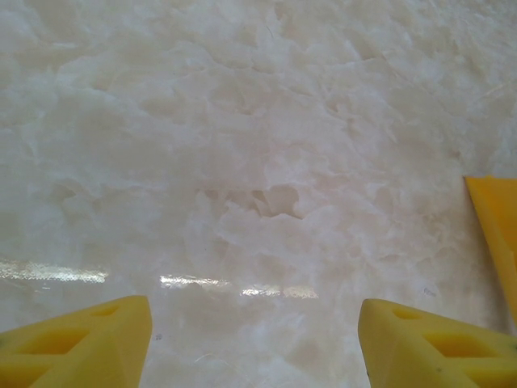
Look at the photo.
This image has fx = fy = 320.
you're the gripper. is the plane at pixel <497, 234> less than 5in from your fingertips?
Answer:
No.
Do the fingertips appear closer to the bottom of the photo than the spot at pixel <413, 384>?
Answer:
No.
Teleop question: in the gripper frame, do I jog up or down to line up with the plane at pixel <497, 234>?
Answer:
Down.
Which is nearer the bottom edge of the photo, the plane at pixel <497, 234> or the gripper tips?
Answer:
The gripper tips.
